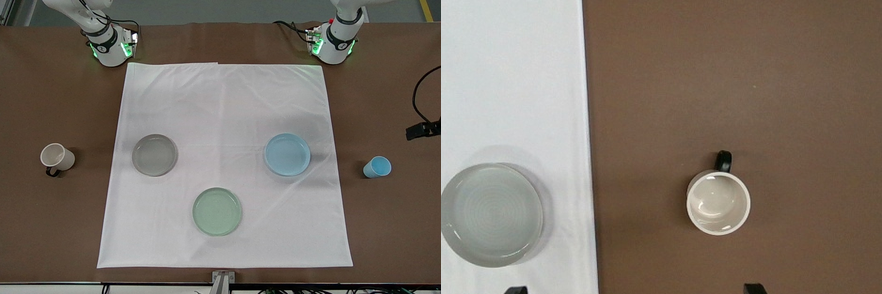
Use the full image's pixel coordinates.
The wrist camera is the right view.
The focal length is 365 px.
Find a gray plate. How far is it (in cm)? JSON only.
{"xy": [491, 213], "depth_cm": 63.9}
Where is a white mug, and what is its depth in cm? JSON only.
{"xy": [719, 204], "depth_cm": 62.8}
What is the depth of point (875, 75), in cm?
60.5
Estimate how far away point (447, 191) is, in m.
0.632
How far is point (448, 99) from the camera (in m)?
0.633
